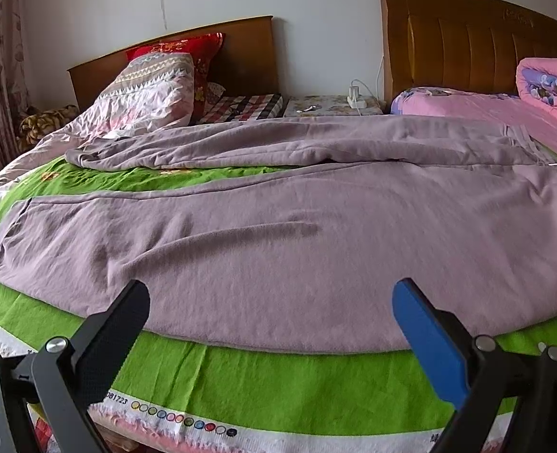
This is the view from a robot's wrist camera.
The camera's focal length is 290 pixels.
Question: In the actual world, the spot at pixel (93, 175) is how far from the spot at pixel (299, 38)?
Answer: Approx. 1398 mm.

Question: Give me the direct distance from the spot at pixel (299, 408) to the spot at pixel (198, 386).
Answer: Approx. 63 mm.

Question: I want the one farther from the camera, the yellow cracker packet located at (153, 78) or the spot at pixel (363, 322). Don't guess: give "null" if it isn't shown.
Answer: null

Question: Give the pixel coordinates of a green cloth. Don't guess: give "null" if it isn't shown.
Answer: (273, 383)

